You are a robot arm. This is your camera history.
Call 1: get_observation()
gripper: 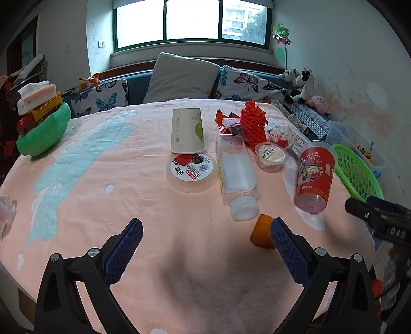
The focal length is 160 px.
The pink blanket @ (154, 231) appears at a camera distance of 20 cm.
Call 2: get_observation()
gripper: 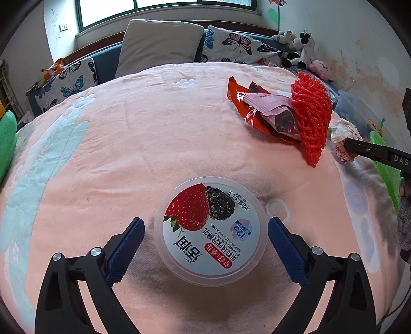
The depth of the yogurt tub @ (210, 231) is 11 cm.
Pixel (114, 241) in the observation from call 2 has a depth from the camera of 8 cm.
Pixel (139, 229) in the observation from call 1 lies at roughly 10 cm from the camera.
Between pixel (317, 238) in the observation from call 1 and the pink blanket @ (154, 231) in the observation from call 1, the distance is 25 cm.
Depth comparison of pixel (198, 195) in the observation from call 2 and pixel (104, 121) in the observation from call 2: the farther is pixel (104, 121) in the observation from call 2.
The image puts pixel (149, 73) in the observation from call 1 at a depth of 105 cm.
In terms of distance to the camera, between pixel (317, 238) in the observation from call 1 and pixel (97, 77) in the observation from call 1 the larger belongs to pixel (97, 77) in the observation from call 1.
